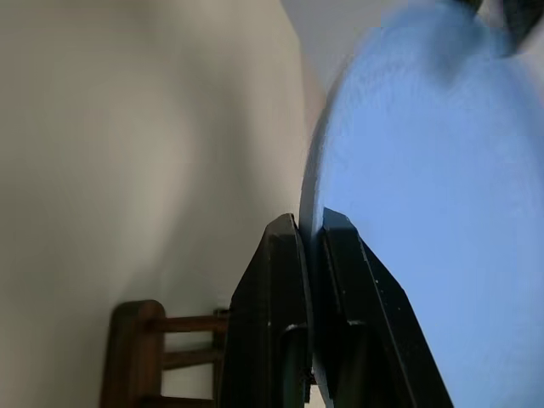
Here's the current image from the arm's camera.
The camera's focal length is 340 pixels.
Estimate how far from the lens the wooden dish rack at [140, 358] is.
(a) 18 centimetres (b) 55 centimetres (c) 31 centimetres (d) 97 centimetres
a
Compute the depth of pixel [256, 278] in camera coordinates.
(a) 11 centimetres (b) 7 centimetres (c) 19 centimetres (d) 4 centimetres
b
Camera distance of pixel [387, 201]?
(a) 13 centimetres (b) 6 centimetres
a
Please verify whether the lens is less than 60 centimetres from pixel [178, 235].
(a) Yes (b) No
a
which one closer to camera, pixel [456, 158] or pixel [123, 287]?
(a) pixel [123, 287] (b) pixel [456, 158]
b
the depth at pixel [118, 391]?
(a) 17 centimetres (b) 37 centimetres
a
What distance is pixel [497, 105] from the camera at?
(a) 17 centimetres (b) 12 centimetres (c) 9 centimetres (d) 6 centimetres
a
Based on this photo, what's the distance between the wooden dish rack at [140, 358] and pixel [118, 391]? (Unit: centimetres) Round it.
2 centimetres
